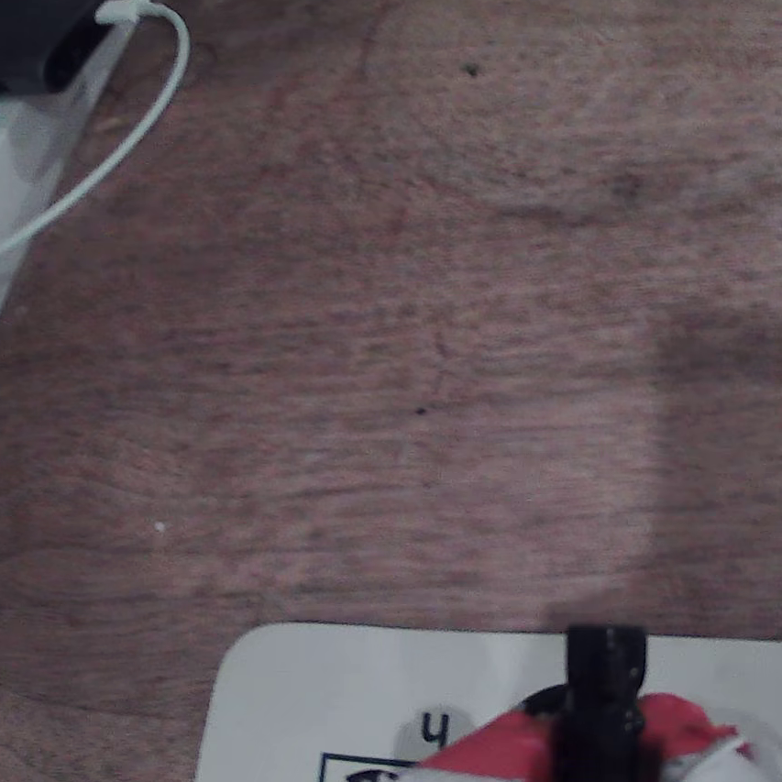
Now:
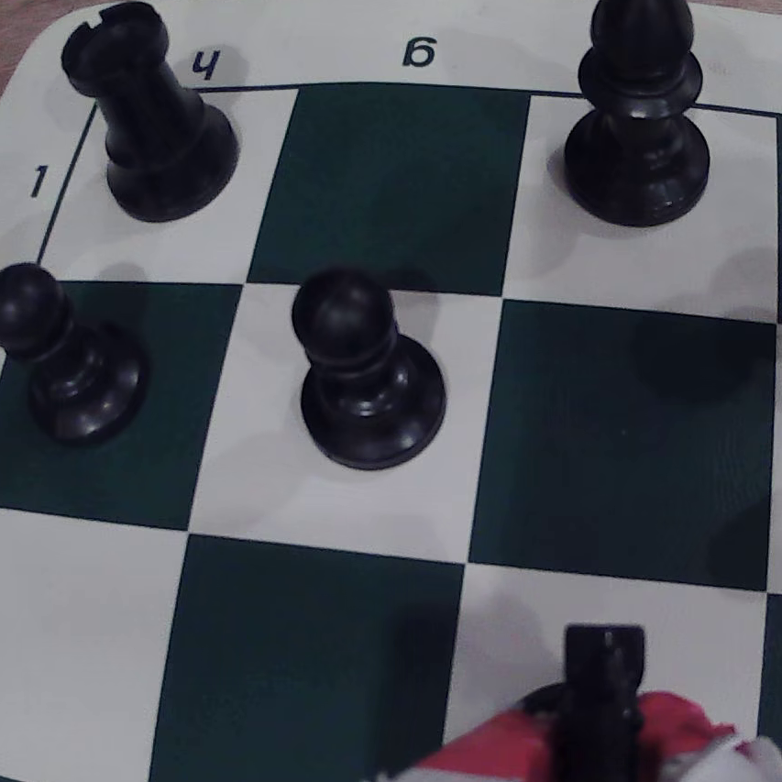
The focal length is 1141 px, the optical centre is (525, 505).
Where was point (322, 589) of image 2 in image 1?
out of view
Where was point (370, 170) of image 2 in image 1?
out of view
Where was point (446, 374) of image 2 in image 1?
out of view
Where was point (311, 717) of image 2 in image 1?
out of view
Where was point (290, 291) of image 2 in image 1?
out of view
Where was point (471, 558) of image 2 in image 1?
out of view
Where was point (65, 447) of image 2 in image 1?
out of view
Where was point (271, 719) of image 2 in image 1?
out of view
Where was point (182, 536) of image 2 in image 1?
out of view
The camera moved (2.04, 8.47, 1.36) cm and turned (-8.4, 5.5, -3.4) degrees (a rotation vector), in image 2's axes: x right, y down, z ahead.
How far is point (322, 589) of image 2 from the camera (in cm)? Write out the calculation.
In image 1: out of view, so can't triangulate
Depth: about 14.4 cm
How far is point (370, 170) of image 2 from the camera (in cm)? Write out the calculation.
In image 1: out of view, so can't triangulate
Depth: about 16.4 cm
